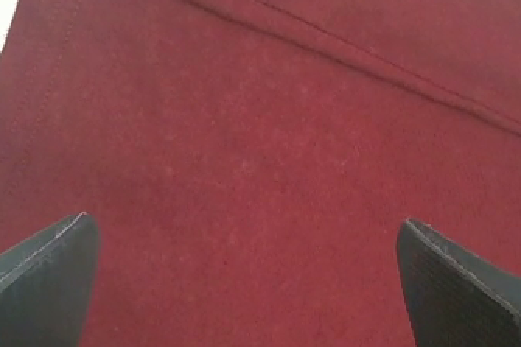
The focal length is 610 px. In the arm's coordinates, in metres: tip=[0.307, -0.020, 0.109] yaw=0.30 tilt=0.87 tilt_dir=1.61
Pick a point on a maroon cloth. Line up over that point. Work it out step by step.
Maroon cloth: at (307, 28)
Going straight down, the gripper lands at: (173, 192)
Error right in the image ≈ 0.053 m
Error up in the image ≈ 0.065 m
Image right, in the arm's axes = (cos(yaw), sin(yaw)) = (cos(0.30), sin(0.30)) = (0.955, 0.296)
Image up, in the arm's axes = (-sin(yaw), cos(yaw)) = (-0.296, 0.955)
Move = error right × image right + error up × image up = 0.053 × (0.955, 0.296) + 0.065 × (-0.296, 0.955) = (0.031, 0.078) m
New position = tip + move = (0.307, -0.020) + (0.031, 0.078) = (0.338, 0.058) m
Length of the move = √(0.031² + 0.078²) = 0.084 m
Lined up before moving (within 0.02 m)? 0.084 ≥ 0.02, so no
